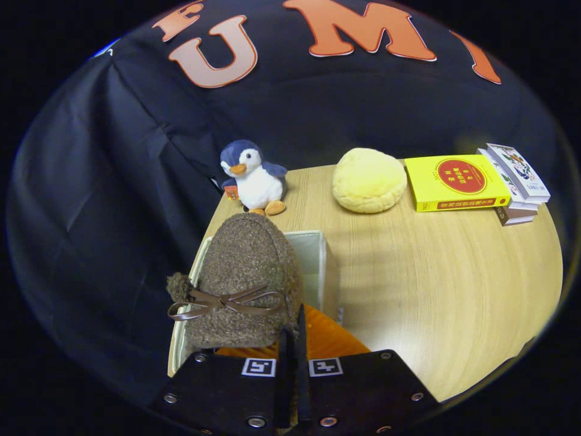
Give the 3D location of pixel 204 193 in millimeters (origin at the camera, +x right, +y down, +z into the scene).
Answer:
(-429, -143, 921)

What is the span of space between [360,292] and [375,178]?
0.862 ft

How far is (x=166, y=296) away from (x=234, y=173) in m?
0.659

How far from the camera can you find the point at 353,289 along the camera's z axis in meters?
0.351

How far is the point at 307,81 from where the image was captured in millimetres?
456

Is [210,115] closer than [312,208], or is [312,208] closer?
[312,208]

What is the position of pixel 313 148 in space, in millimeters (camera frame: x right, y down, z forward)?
(80, -286, 671)

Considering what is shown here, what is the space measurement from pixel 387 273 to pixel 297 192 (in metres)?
0.358

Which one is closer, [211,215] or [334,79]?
[334,79]

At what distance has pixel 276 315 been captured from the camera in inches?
4.23

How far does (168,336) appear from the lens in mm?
574

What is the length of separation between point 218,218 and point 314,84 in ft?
1.894

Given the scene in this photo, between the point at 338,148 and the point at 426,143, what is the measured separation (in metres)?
0.314

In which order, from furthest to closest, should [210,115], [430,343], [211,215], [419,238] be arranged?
1. [211,215]
2. [210,115]
3. [419,238]
4. [430,343]

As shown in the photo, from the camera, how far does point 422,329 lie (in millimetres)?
243

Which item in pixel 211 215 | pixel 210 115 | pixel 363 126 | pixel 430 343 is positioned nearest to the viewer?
pixel 430 343

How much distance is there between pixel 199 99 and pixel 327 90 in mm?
486

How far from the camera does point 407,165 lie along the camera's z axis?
0.465 m

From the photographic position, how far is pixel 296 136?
648 millimetres

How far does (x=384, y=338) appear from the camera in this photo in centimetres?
26.2

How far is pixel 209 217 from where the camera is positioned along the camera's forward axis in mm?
965

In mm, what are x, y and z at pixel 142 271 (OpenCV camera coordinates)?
(-592, 236, 603)

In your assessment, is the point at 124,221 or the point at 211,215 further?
the point at 211,215
